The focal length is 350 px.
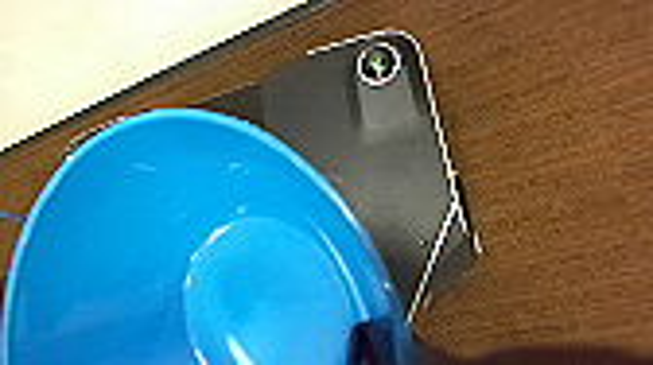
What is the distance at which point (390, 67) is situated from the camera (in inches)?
18.60

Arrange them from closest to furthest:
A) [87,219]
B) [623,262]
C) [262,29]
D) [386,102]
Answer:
[87,219] < [386,102] < [623,262] < [262,29]

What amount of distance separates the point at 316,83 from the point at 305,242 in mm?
377

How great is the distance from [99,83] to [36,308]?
963 mm

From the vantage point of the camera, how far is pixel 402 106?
46.7 cm

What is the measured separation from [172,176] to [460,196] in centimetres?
42.3

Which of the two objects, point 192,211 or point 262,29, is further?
point 262,29

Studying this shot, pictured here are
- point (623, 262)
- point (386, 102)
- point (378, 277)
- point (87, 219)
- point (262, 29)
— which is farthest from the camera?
point (262, 29)

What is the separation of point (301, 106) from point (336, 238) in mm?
382

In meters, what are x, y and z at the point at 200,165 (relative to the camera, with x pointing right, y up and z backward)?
(-0.057, 0.008, -0.160)

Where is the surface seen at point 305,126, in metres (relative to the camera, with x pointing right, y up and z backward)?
(-0.028, 0.078, -0.485)

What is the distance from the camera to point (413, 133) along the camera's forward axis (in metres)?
0.457

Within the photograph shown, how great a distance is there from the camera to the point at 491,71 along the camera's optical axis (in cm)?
56.3

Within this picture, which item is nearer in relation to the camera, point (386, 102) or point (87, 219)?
point (87, 219)

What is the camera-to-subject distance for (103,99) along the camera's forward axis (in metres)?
1.021

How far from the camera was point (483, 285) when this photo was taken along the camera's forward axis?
63.9 cm

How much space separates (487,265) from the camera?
2.061 ft

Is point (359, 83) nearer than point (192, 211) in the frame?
No

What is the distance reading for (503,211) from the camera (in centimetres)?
59.6

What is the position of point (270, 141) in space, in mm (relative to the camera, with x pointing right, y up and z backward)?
(-20, 15, -129)

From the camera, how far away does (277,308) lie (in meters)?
0.169

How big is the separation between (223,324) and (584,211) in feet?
2.102

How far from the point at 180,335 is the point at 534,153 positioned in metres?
0.591
